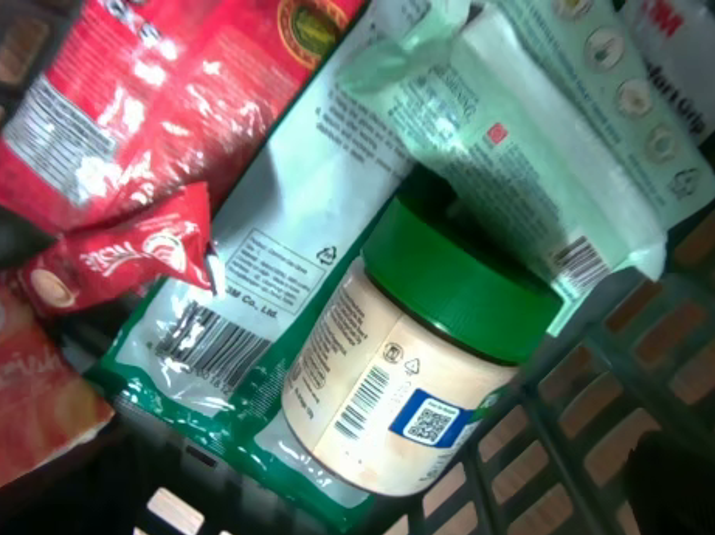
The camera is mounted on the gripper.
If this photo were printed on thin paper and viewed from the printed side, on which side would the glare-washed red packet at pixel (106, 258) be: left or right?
left
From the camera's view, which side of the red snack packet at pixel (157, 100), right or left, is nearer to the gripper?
right
